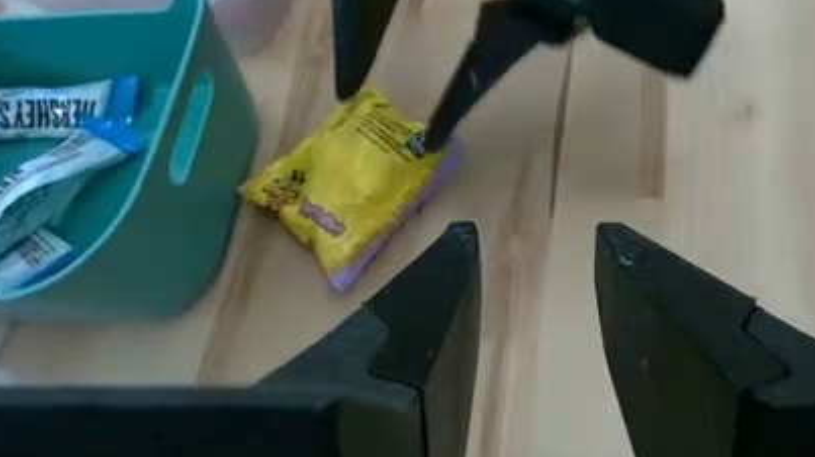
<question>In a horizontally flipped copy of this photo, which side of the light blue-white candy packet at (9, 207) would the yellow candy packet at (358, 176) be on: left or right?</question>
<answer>left</answer>
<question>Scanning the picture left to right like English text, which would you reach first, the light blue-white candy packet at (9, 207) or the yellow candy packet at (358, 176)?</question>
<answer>the light blue-white candy packet</answer>
